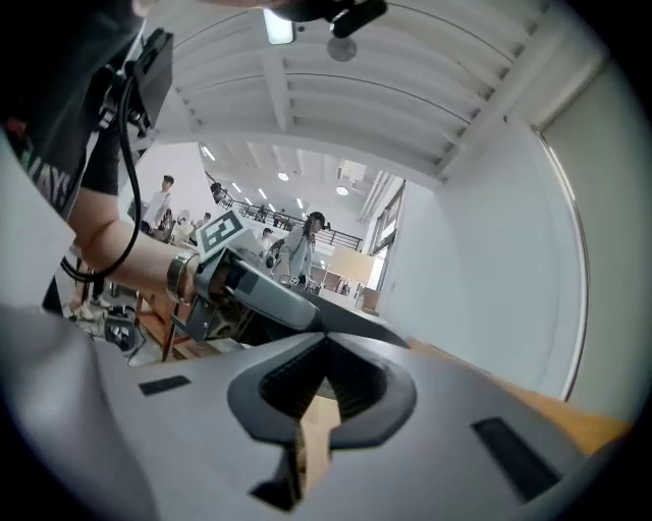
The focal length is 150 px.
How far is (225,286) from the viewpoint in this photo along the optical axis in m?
0.121

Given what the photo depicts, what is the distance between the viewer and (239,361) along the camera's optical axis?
6.2cm

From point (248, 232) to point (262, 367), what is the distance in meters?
0.121

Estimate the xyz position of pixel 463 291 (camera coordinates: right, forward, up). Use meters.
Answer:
(0.970, 0.867, -0.236)

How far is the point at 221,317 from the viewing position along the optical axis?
0.425 feet

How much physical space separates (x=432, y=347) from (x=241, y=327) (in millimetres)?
1251

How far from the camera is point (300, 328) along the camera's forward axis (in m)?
0.104

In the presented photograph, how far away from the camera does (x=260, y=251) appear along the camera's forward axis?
167 mm

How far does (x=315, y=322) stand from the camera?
0.108 meters

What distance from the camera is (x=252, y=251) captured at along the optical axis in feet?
0.501

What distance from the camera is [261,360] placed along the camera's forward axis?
6.5 centimetres

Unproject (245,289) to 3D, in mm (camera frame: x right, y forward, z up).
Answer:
(-64, 112, -25)

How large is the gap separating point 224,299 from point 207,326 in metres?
0.040

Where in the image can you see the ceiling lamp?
(277,24)
